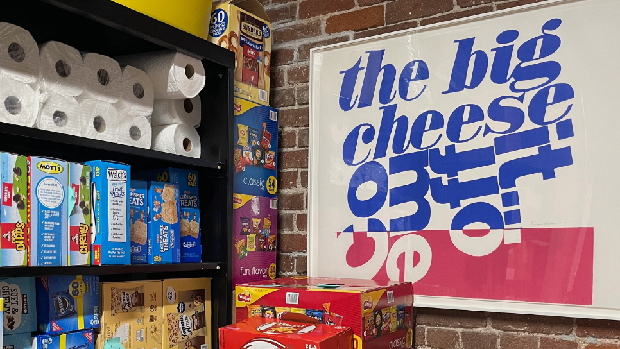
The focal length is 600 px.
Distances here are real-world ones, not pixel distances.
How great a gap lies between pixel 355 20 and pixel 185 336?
4.19 feet

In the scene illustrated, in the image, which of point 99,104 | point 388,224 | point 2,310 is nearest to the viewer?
point 2,310

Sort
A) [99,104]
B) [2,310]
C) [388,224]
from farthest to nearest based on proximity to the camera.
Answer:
[388,224] > [99,104] > [2,310]

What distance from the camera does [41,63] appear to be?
160cm

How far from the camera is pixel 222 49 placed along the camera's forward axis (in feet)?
6.66

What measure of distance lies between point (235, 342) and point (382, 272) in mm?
648

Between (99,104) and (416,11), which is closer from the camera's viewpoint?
(99,104)

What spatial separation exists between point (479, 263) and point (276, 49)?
116cm

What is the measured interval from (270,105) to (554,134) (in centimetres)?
111

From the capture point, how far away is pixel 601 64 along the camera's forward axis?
1769mm

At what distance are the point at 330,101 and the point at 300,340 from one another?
1017 millimetres

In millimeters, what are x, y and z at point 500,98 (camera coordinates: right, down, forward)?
(601, -240, 1915)

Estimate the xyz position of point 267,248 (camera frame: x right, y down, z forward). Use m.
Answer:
(-0.16, 0.28, 2.25)

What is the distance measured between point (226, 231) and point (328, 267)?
42 centimetres

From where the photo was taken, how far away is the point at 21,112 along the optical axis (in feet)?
5.02

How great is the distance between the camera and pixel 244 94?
218 cm

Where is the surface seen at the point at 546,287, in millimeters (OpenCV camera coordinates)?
(699, 335, 1800)

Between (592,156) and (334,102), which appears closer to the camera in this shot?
(592,156)

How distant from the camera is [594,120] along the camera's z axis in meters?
1.77

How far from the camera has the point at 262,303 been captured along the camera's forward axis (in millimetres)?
1838

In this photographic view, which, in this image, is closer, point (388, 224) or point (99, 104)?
point (99, 104)

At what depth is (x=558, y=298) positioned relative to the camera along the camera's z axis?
1.78 metres

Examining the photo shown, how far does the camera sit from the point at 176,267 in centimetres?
185
